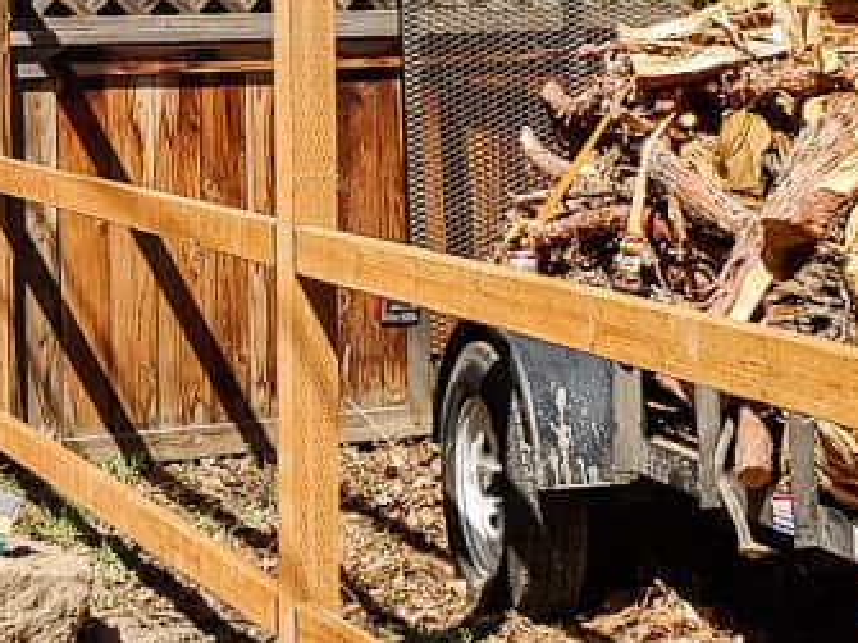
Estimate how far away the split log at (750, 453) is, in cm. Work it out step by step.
Edges: (751, 406), (752, 492)
Real span ≈ 18.6 cm
Span in the image = sqrt((752 - 751)^2 + (492 - 406)^2) = 86 px
Focal length ≈ 2220 px
Depth = focal length * real span / span in the image = 2220 * 18.6 / 86 = 480.1 cm
